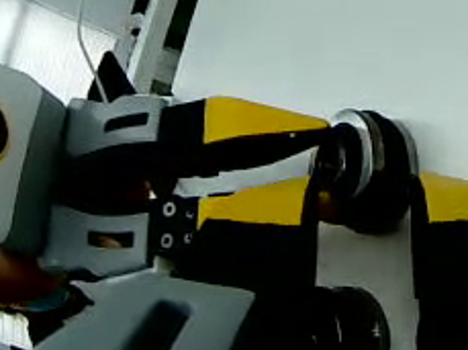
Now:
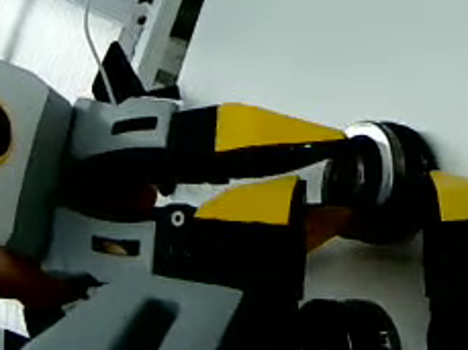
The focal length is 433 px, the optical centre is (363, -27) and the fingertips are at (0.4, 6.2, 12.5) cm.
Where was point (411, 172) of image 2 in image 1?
[391, 158]
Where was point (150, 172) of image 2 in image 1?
[145, 170]
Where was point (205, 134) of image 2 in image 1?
[193, 126]
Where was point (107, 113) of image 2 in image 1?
[99, 112]
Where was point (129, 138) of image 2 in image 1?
[121, 134]
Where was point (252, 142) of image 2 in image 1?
[238, 132]
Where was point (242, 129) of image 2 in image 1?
[228, 121]
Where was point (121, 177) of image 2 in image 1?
[115, 174]
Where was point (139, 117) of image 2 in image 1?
[131, 114]
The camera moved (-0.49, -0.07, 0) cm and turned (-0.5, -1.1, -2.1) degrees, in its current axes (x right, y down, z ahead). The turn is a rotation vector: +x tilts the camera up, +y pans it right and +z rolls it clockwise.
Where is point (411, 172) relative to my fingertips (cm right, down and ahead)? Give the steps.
In image 1: (391, 158)
Lens distortion: too large to triangulate
Depth by eye: about 12.0 cm
Right of the camera: about 1.4 cm
Down from the camera: about 6.0 cm
From the fingertips = (right, down, depth) - fingertips = (1.4, 6.0, 12.0) - (0.4, 6.2, 12.5) = (1.0, -0.2, -0.5) cm
Between the fingers? yes
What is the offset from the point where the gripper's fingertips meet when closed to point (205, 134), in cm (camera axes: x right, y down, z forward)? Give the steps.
In image 1: (193, 126)
Lens distortion: too large to triangulate
Depth by eye: about 13.7 cm
Right of the camera: about -5.5 cm
Down from the camera: about 5.6 cm
From the fingertips = (right, down, depth) - fingertips = (-5.5, 5.6, 13.7) - (0.4, 6.2, 12.5) = (-5.9, -0.6, 1.2) cm
Between the fingers? no
